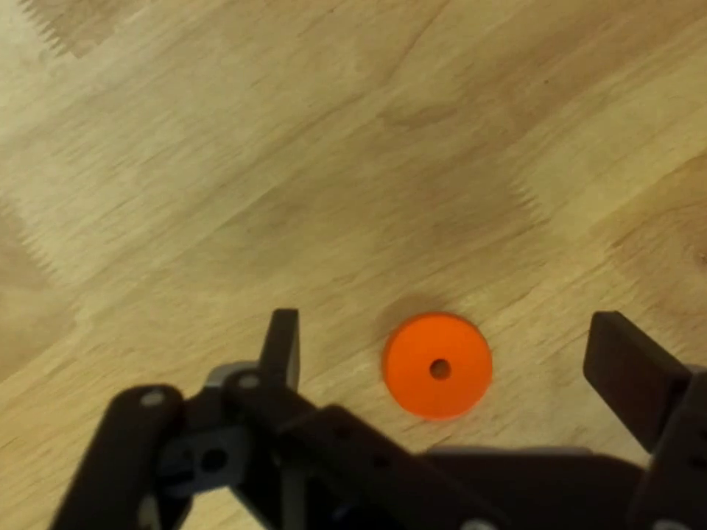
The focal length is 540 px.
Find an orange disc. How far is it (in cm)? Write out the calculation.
Location: (438, 359)
Opposite edges: (384, 366), (491, 366)
Size in the image = 491 − 384 = 107 px
True size ≈ 3.6 cm
Distance = focal length × true size ÷ size in the image = 540 × 3.6 ÷ 107 = 18.2 cm
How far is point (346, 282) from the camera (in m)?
0.193
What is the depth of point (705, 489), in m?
0.078
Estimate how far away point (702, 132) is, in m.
0.189
